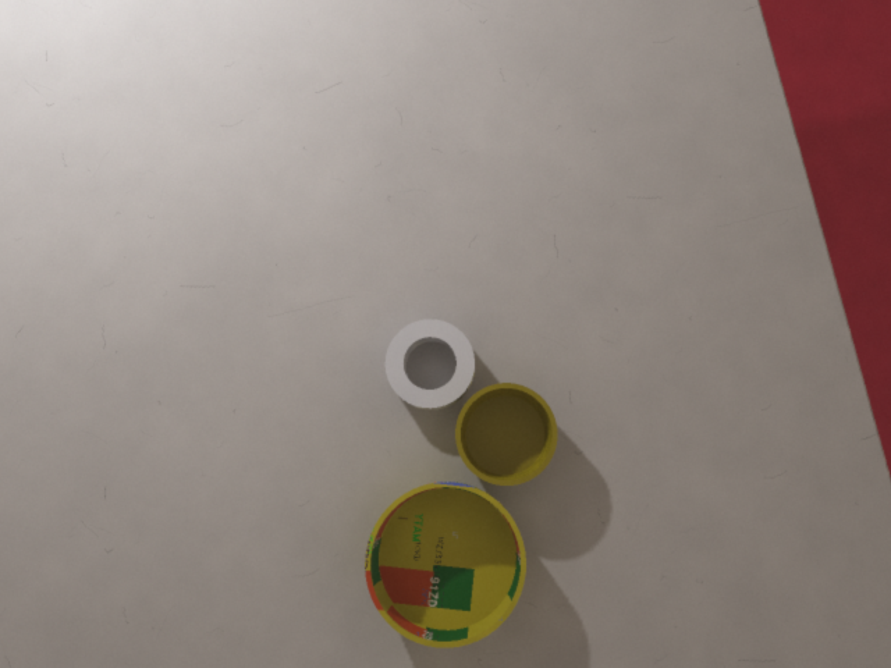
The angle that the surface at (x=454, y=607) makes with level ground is 0°.
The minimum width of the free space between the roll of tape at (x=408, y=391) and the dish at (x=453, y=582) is 4.4 centimeters.
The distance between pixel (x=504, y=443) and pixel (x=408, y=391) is 6.7 centimeters.
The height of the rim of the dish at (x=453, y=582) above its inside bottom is 2.7 centimeters.
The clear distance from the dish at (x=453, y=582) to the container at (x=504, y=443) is 0.6 centimeters.
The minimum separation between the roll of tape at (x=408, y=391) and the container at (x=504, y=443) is 0.6 centimeters.
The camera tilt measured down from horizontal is 81°.
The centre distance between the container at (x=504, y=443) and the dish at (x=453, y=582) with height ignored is 8.1 centimeters.
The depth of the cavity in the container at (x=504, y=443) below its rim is 2.5 centimeters.
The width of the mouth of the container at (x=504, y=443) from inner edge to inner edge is 5.4 centimeters.
